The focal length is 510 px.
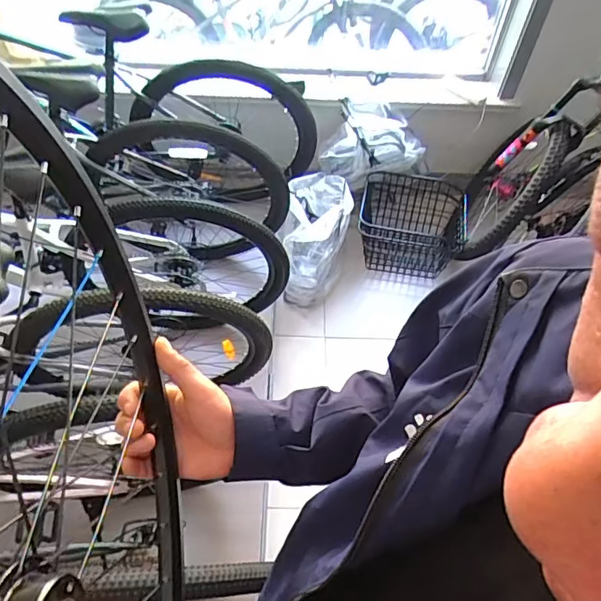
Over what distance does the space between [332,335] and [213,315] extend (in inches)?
28.28

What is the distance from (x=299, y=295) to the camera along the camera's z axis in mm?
1810

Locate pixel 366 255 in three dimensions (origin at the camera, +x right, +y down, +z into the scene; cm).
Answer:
(24.3, -16.6, 185.1)

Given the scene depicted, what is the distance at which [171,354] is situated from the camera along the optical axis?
479mm

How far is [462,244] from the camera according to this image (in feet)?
5.59

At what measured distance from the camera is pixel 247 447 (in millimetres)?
493

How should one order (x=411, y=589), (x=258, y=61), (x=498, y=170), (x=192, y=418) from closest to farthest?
(x=411, y=589)
(x=192, y=418)
(x=498, y=170)
(x=258, y=61)

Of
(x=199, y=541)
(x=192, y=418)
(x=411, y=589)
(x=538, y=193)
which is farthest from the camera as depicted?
(x=538, y=193)

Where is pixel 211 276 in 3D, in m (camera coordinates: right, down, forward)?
(-0.265, -0.070, 1.499)

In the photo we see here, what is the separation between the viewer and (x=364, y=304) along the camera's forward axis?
6.004 ft

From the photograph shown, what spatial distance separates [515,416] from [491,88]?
1.67m

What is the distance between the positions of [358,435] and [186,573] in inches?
18.39

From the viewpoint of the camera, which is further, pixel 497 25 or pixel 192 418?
pixel 497 25

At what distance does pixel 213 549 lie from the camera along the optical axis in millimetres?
1342

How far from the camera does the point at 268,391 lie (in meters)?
1.66

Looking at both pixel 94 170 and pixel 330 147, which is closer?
pixel 94 170

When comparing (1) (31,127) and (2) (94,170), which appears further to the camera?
(2) (94,170)

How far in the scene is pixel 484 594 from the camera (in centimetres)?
24.6

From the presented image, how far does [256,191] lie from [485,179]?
764 mm

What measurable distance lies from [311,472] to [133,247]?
41.75 inches

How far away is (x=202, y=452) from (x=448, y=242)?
1370 millimetres

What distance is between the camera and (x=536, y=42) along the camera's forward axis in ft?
5.09

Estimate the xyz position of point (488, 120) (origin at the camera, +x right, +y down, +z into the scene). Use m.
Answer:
(0.635, -0.608, 1.712)
